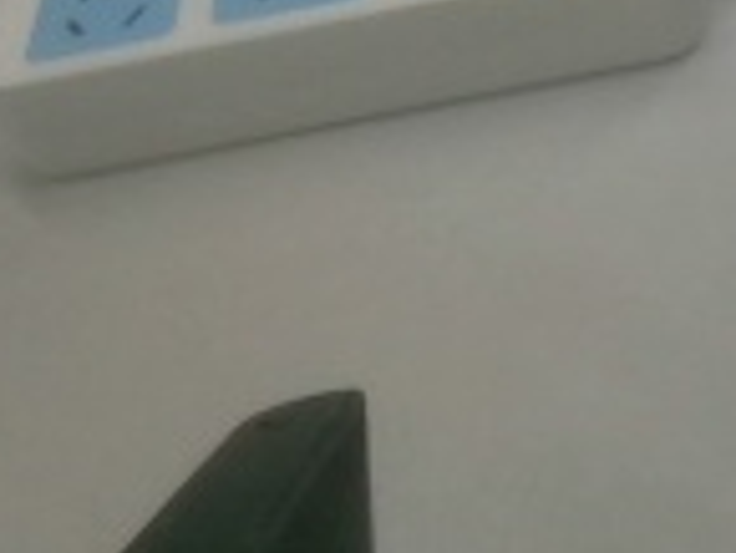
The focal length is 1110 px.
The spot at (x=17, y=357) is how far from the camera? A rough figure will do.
approx. 25 cm
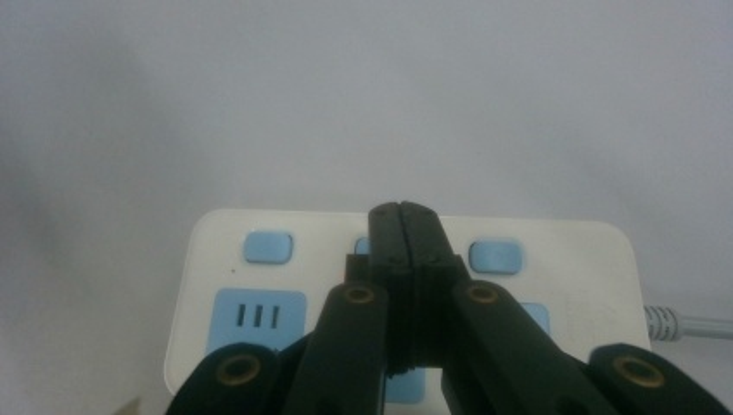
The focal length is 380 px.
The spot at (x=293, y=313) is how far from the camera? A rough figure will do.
approx. 13 cm
